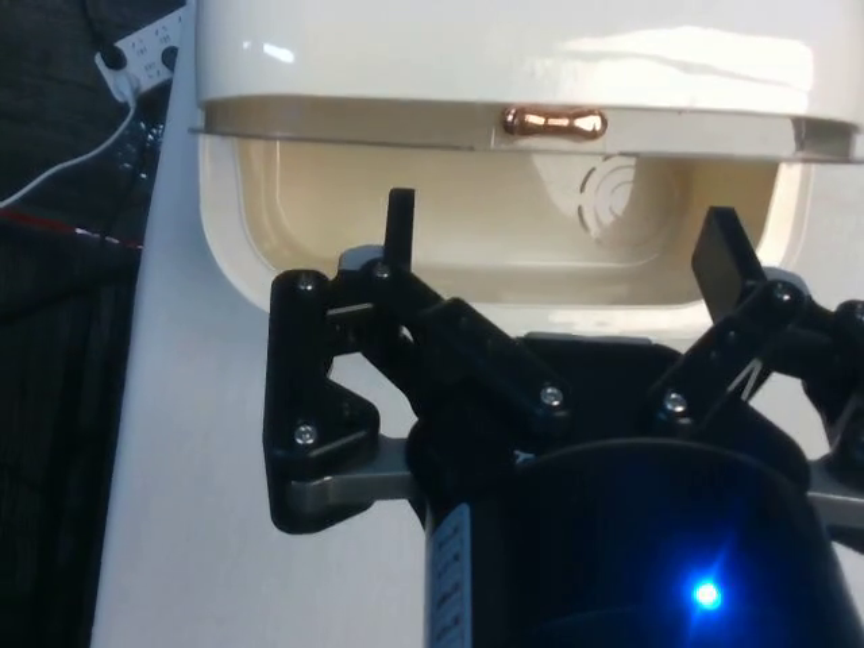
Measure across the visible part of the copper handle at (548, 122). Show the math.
Physical span ≈ 4.4 cm
Edges: (502, 122), (606, 124)
Span in pixels = sqrt((606 - 502)^2 + (124 - 122)^2) = 104 px
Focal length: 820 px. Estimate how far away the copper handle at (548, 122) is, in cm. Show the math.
Depth = focal length * physical span / span in pixels = 820 * 4.4 / 104 = 34.7 cm
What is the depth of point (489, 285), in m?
0.59
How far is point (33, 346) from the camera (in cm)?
131.8
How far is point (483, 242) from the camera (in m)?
0.61
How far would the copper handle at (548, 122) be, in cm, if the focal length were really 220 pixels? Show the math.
Depth = focal length * physical span / span in pixels = 220 * 4.4 / 104 = 9.3 cm
